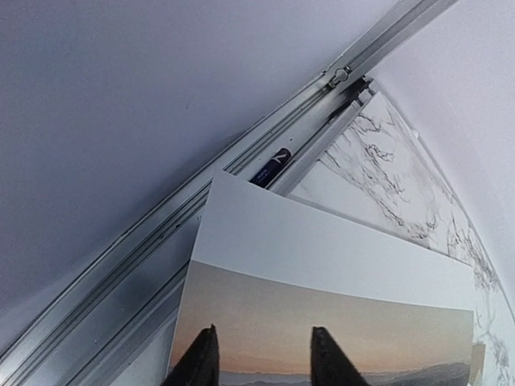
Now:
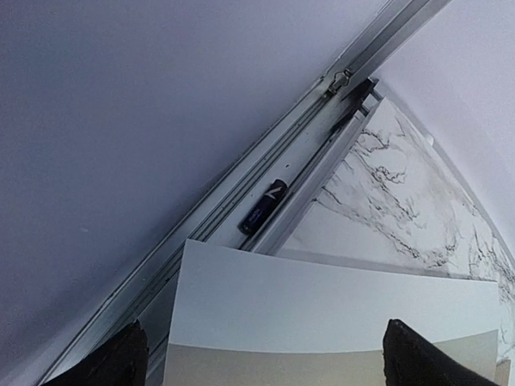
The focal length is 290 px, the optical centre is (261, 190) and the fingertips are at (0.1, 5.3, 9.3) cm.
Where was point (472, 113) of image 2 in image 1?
[454, 114]
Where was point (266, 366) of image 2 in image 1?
[272, 294]
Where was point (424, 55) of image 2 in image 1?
[415, 61]
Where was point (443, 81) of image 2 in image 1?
[430, 83]
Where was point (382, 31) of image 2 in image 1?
[381, 35]
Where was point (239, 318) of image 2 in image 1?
[252, 246]
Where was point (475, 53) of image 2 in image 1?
[460, 62]
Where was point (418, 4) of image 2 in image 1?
[414, 14]
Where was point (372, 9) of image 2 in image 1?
[374, 14]
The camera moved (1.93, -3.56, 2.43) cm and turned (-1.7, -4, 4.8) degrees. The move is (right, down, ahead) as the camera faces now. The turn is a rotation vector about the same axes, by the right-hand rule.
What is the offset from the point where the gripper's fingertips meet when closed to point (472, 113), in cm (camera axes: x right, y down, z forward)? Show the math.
In image 1: (454, 114)
Lens distortion: too large to triangulate
Depth by eye ≈ 20.9 cm
Right of the camera ≈ 19.1 cm
Down from the camera ≈ -7.0 cm
From the fingertips = (right, down, depth) - fingertips = (19.1, -7.0, 20.9) - (0.1, 5.3, 9.3) = (19.0, -12.3, 11.6) cm
Between the fingers? no
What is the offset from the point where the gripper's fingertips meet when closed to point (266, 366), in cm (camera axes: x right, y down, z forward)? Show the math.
In image 1: (272, 294)
Lens distortion: too large to triangulate
Depth by eye ≈ 12.6 cm
Right of the camera ≈ 0.3 cm
Down from the camera ≈ 8.7 cm
From the fingertips = (right, down, depth) - fingertips = (0.3, 8.7, 12.6) - (0.1, 5.3, 9.3) = (0.2, 3.4, 3.3) cm
Between the fingers? no
